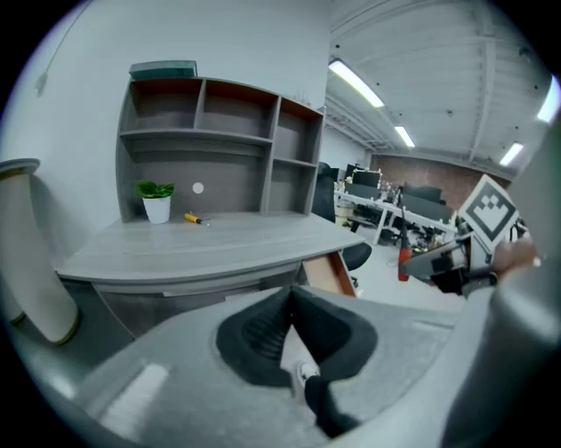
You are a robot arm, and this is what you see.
Question: Which has the larger distance to the camera, the spot at pixel column 365, row 278 or the spot at pixel column 308, row 113?
Answer: The spot at pixel column 365, row 278

Question: So which is further, the spot at pixel column 252, row 212 or the spot at pixel column 379, row 242?
Answer: The spot at pixel column 379, row 242

Question: For this image, determine the depth of the spot at pixel column 283, row 191.
Answer: 76.0 cm

Question: which is deeper the spot at pixel column 386, row 296 or the spot at pixel column 339, row 111
Answer: The spot at pixel column 339, row 111

Question: What's the 3D distance the spot at pixel column 365, row 278 to the spot at pixel column 252, row 212?
Answer: 141.5 cm

